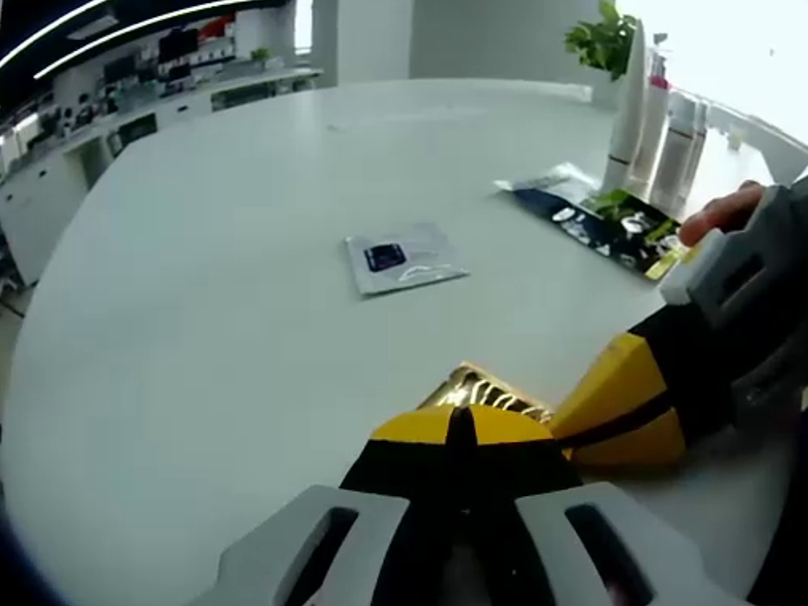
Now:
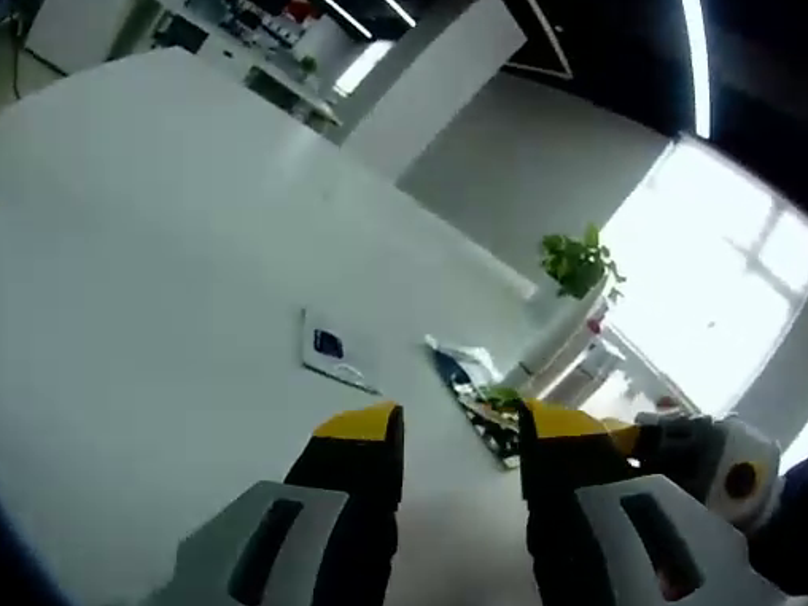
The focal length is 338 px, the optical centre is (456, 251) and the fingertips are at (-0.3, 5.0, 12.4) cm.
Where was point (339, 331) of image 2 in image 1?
[391, 238]
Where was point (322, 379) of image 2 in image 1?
[391, 297]
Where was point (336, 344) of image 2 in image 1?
[393, 251]
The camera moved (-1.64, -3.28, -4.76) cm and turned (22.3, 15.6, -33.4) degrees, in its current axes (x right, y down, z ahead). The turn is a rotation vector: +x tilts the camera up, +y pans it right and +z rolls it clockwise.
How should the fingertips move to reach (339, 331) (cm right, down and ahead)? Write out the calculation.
Match in image 1: (391, 238)
Lens distortion: too large to triangulate
Estimated depth ≈ 25.0 cm
Right of the camera ≈ -9.2 cm
Down from the camera ≈ 6.3 cm
From the fingertips = (right, down, depth) - fingertips = (-9.2, 6.3, 25.0) - (-0.3, 5.0, 12.4) = (-8.9, 1.3, 12.6) cm
Is that point where the fingertips would close? no
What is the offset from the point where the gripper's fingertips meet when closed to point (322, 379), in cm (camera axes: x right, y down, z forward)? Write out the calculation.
Match in image 1: (391, 297)
Lens distortion: too large to triangulate
Estimated depth ≈ 19.1 cm
Right of the camera ≈ -8.5 cm
Down from the camera ≈ 8.1 cm
From the fingertips = (right, down, depth) - fingertips = (-8.5, 8.1, 19.1) - (-0.3, 5.0, 12.4) = (-8.2, 3.1, 6.7) cm
Is that point where the fingertips would close? no
